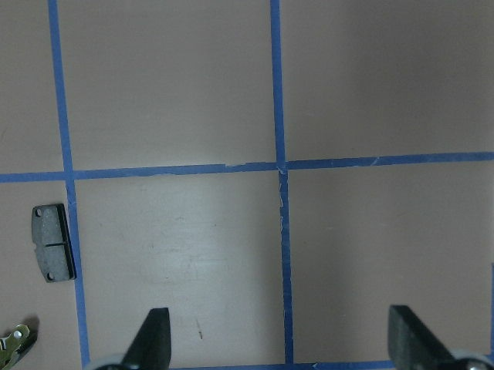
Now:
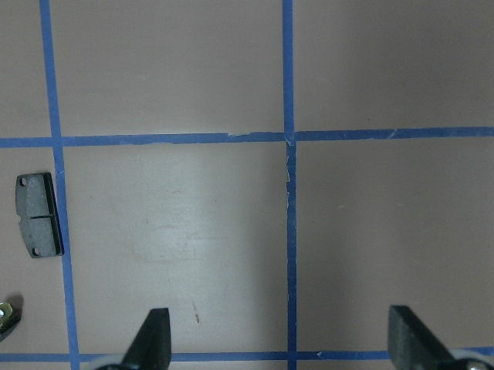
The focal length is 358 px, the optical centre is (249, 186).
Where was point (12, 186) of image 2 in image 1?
[29, 216]
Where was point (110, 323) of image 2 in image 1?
[120, 341]
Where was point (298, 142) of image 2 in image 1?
[289, 171]
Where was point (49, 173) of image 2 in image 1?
[62, 204]
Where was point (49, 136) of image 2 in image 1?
[62, 170]
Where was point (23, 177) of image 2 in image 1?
[38, 208]
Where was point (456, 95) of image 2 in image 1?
[432, 125]
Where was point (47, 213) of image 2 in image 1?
[61, 241]
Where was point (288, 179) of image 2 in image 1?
[281, 205]
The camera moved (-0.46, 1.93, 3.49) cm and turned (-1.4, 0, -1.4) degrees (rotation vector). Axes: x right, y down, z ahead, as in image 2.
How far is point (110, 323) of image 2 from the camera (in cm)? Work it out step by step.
Same point in image 1: (120, 341)
Lens distortion: small
Corrected for the turn = (120, 341) rotated by (1.4, 0, 1.4) degrees = (118, 328)
Shift in x = 118 - 110 = 8 px, too small to triangulate
Estimated depth ≈ 39.6 cm
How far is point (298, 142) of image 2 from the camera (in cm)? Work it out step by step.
Same point in image 1: (289, 171)
Lens distortion: small
Corrected for the turn = (289, 171) rotated by (1.4, 0, 1.4) degrees = (290, 163)
Shift in y = 163 - 142 = 21 px
Pixels from centre = 163 - 186 = -23 px
Depth = (focal length · move down - pixels from centre · move ahead) / shift = (358 · 1.93 - (-23) · 3.49) / 21 = (690.94 - (-80.27)) / 21 = 771.21 / 21 = 36.7 cm
